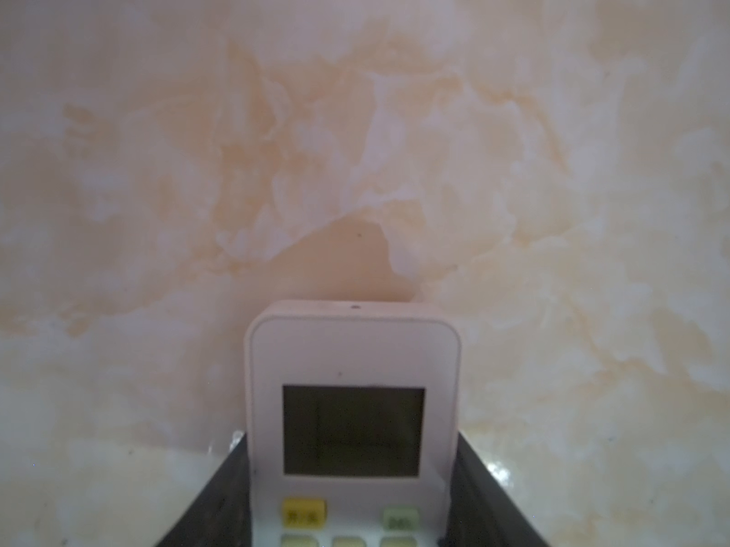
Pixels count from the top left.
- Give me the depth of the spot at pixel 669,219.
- 9.6 cm
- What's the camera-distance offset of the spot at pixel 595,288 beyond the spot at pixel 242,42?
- 2.3 cm
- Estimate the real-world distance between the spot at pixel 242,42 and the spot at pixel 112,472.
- 12.1 cm
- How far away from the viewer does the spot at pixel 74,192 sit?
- 7.5 cm
